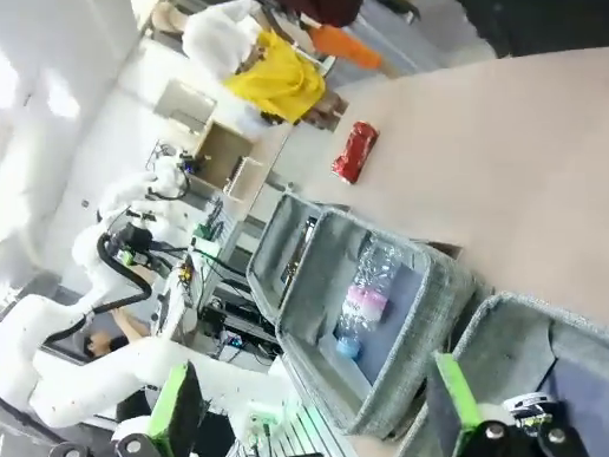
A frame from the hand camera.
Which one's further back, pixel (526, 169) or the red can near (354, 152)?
That would be the red can near (354, 152).
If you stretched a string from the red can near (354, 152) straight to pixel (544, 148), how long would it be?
Close to 0.454 m.
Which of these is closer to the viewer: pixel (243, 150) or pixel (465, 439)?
Should be pixel (465, 439).
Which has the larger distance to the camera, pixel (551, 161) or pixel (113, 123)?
Pixel (113, 123), I'd say.
